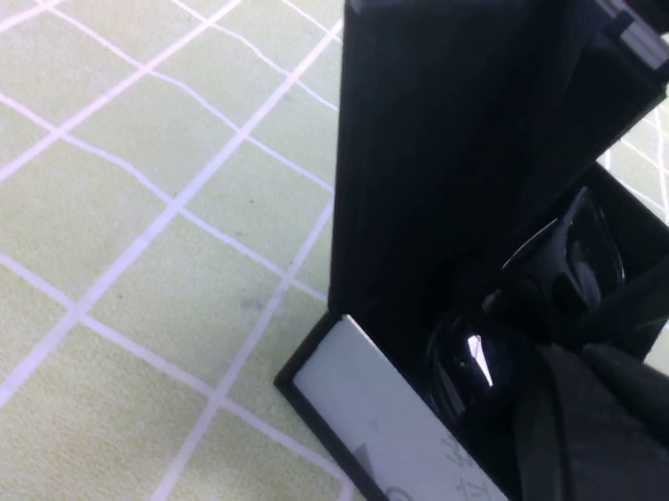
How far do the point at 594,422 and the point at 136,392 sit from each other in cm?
10.5

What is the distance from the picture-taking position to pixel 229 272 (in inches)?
7.21

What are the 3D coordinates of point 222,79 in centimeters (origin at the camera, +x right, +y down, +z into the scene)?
(-4.1, -6.7, 23.7)

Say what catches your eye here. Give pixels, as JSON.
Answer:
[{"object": "black glasses", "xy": [587, 248]}]

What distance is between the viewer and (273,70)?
0.256m

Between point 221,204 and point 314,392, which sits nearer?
point 314,392

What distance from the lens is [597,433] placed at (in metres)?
0.078

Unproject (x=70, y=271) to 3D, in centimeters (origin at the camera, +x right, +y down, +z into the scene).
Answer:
(-6.6, 0.3, 16.1)

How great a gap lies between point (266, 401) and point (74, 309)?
53 millimetres

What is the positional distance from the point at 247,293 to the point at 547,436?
117mm

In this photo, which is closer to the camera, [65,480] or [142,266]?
[65,480]

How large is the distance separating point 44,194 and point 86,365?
53 millimetres

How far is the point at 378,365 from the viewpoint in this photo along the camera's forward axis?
137mm

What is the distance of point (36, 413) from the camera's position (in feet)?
0.450

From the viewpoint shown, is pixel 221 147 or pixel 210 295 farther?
pixel 221 147

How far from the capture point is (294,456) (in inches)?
6.19

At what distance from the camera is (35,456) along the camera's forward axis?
13.2 cm

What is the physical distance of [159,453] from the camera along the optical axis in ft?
0.470
